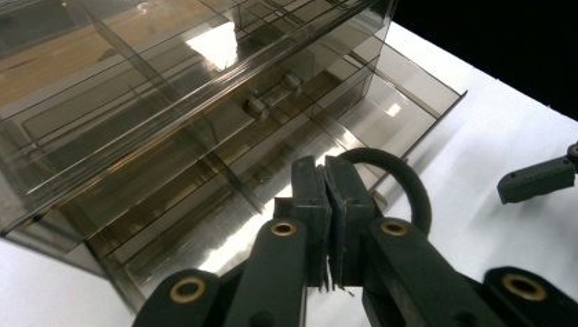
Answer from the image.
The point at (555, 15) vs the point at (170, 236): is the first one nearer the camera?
no

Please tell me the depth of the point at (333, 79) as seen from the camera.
approx. 19.9 cm

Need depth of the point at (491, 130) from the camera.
approx. 25.9 cm

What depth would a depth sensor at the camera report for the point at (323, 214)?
approx. 8.0 cm

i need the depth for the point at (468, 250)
approx. 20.4 cm

